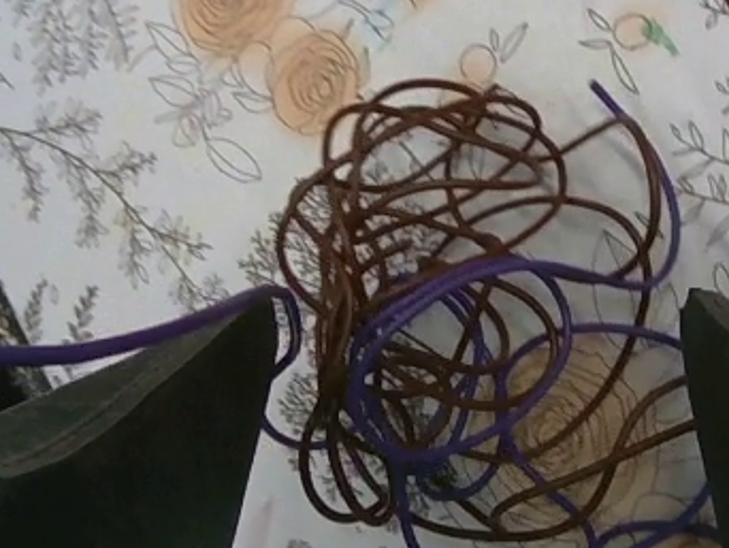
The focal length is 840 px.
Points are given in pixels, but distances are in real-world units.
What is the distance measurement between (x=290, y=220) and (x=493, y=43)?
0.218ft

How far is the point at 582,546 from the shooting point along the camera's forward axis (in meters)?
0.170

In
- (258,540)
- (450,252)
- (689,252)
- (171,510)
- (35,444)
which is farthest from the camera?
(258,540)

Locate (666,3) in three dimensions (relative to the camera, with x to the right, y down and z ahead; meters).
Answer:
(0.064, -0.058, 0.168)

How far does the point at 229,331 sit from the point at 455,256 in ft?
0.242

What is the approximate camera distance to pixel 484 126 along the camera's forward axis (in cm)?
18.8

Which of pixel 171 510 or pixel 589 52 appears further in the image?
pixel 589 52

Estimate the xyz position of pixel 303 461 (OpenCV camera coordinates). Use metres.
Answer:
(-0.013, 0.043, 0.203)

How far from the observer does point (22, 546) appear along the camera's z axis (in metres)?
0.076

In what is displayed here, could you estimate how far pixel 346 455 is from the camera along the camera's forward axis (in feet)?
0.651

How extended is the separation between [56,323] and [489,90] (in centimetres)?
14.2

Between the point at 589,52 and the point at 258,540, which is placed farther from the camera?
the point at 258,540

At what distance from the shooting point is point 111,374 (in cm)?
11.0

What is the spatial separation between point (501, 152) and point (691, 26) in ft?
0.161

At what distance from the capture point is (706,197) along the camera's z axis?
16.1 centimetres

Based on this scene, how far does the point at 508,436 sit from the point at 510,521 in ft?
0.058

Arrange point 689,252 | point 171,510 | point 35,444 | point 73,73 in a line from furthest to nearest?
1. point 73,73
2. point 689,252
3. point 171,510
4. point 35,444

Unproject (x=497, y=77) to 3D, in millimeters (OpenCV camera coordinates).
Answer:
(30, -45, 187)

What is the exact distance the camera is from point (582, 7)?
0.178 metres

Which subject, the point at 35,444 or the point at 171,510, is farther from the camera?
the point at 171,510

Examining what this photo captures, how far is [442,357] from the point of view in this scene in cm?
18.5

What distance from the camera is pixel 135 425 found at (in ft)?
0.319

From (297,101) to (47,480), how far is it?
0.490ft
